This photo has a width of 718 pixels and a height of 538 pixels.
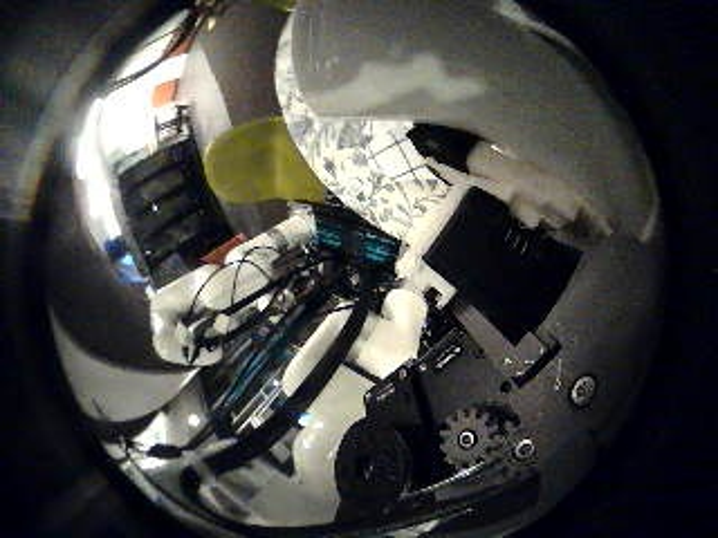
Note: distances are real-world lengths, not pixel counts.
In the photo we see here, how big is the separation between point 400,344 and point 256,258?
0.403m

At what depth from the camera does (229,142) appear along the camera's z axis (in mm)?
575

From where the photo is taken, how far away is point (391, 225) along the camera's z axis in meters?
0.403

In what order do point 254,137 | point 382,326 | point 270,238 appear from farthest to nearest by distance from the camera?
point 254,137, point 270,238, point 382,326

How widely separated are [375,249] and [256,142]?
0.843 metres

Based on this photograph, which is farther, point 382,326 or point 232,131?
point 232,131

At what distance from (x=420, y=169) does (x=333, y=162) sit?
217mm

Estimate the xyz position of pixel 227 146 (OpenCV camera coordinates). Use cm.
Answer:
(-62.4, -56.9, 58.4)

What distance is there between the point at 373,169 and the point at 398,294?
262mm

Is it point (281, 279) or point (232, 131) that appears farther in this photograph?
point (232, 131)

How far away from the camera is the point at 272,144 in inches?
30.22

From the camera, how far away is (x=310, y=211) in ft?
1.937

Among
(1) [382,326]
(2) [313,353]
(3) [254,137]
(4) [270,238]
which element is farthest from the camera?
(3) [254,137]

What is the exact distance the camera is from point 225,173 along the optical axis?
0.678m

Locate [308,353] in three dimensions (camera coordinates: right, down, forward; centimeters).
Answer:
(-7.3, 13.4, 23.6)

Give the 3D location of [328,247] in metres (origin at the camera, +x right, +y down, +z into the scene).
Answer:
(-0.112, -0.067, 0.664)

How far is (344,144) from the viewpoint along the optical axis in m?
0.336

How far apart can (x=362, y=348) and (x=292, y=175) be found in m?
1.022

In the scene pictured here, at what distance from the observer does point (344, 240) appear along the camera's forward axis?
0.601m

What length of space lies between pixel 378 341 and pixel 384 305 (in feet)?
0.307

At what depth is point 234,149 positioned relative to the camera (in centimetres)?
62.1

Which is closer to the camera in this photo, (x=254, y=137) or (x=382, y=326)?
(x=382, y=326)

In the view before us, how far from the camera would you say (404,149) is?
0.841 feet
